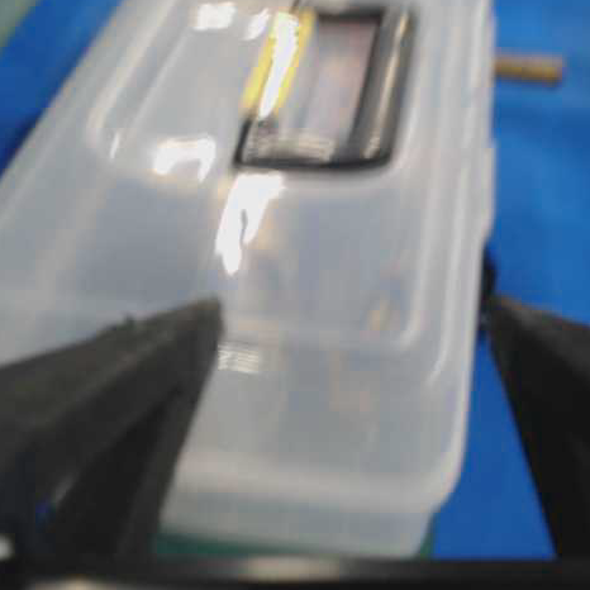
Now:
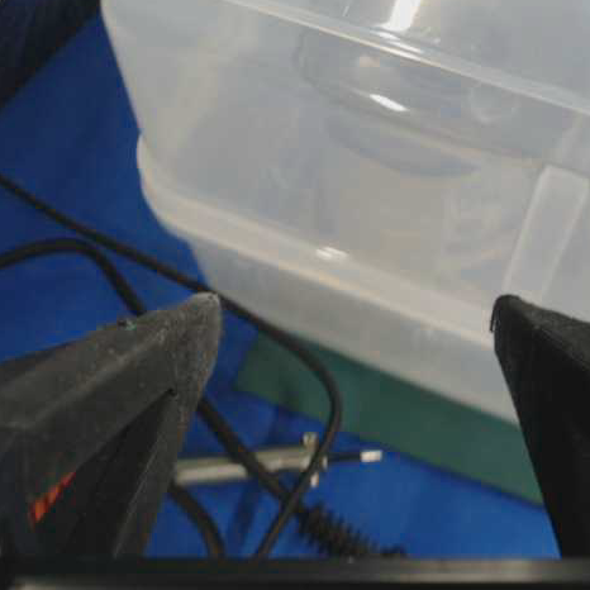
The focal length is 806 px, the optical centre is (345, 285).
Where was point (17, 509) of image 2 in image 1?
on the gripper
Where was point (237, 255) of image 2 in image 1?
hidden
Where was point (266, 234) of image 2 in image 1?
hidden
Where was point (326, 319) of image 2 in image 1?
hidden
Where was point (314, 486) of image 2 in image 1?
out of view
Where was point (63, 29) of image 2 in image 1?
out of view
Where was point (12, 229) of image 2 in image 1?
out of view
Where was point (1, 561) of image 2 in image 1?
on the gripper
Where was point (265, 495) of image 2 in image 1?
out of view
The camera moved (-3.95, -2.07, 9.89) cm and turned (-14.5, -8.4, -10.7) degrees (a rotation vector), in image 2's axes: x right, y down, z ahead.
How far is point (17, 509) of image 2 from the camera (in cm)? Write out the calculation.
Same point in image 1: it moves with the camera, so can't triangulate
Estimated depth ≈ 8.9 cm
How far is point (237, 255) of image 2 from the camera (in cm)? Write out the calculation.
Same point in image 1: hidden, so can't triangulate
Estimated depth ≈ 22.1 cm
